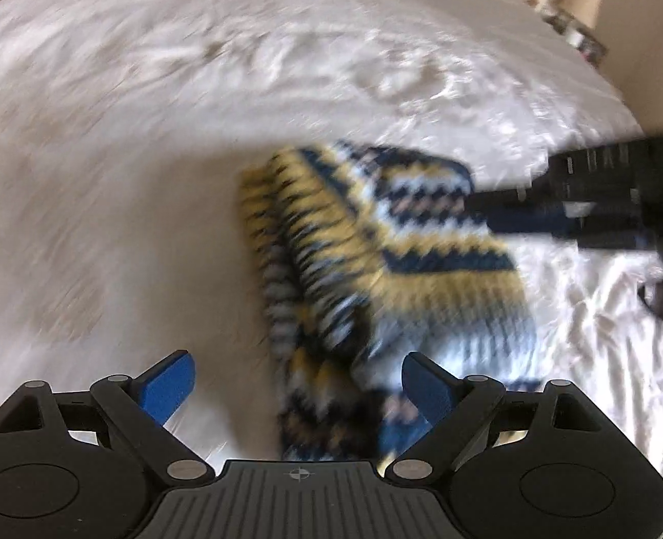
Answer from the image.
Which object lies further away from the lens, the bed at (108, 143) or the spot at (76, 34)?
The spot at (76, 34).

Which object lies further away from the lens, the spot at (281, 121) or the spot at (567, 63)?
The spot at (567, 63).

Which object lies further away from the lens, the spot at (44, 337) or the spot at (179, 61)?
The spot at (179, 61).

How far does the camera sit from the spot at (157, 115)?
About 302 mm.

